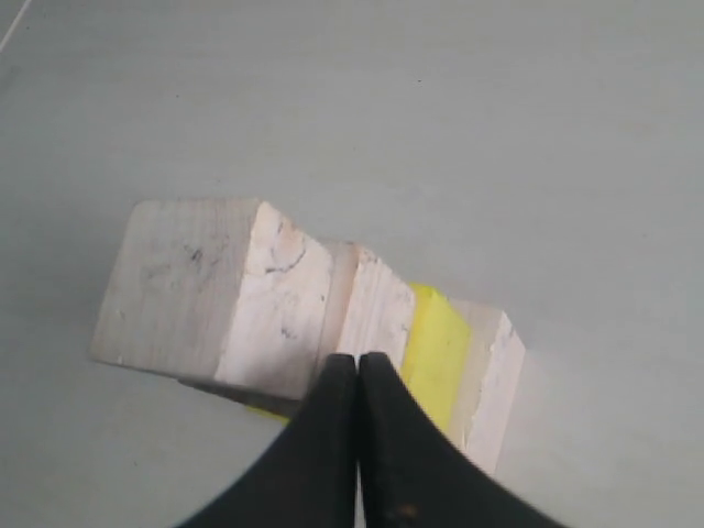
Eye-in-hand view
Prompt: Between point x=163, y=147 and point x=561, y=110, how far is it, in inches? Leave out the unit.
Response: 13.8

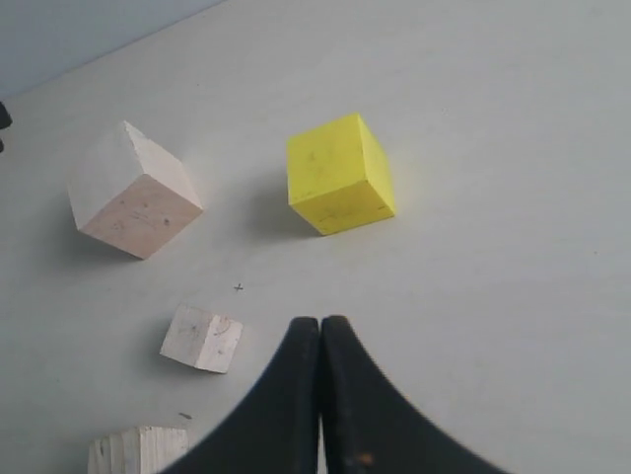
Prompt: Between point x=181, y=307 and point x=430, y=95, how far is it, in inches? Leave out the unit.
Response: 10.4

